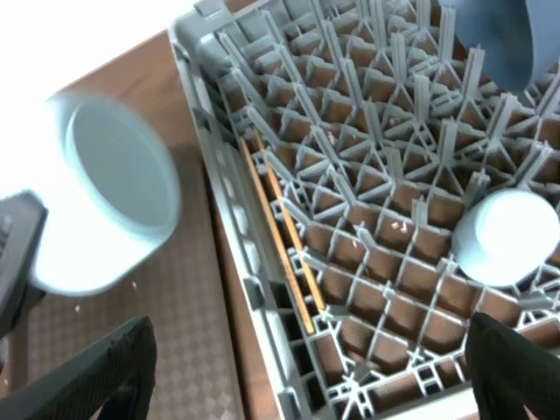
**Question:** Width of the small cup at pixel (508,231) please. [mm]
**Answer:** 62 millimeters

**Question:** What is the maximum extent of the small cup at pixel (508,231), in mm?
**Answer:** 88 millimeters

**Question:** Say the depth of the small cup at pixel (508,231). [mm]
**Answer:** 268 millimeters

